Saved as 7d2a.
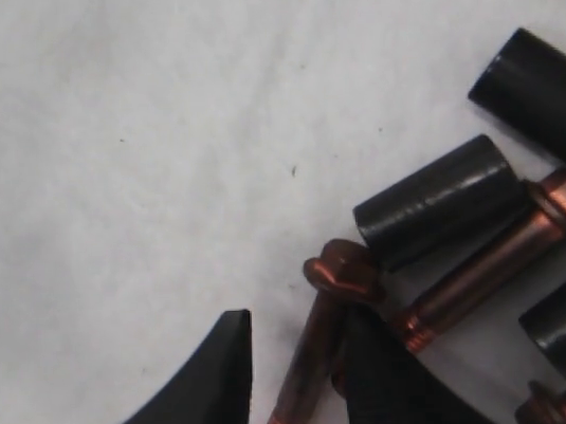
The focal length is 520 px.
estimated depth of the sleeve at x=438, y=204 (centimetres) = 11.0
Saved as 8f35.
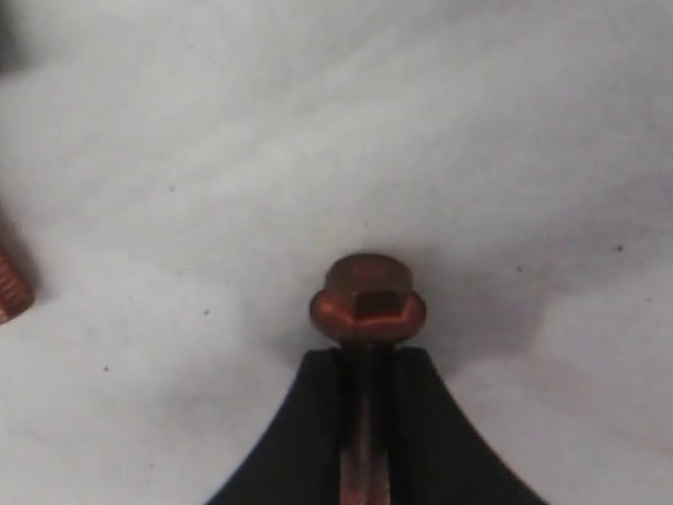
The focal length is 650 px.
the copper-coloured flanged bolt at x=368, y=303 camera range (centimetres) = 10.2
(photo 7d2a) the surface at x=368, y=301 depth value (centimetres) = 11.9
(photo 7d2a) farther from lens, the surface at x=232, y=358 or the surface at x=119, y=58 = surface at x=119, y=58
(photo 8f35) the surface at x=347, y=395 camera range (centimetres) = 10.9
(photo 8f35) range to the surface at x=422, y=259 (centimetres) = 11.4
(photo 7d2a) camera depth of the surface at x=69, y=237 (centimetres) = 14.9
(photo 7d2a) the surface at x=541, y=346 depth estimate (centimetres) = 10.6
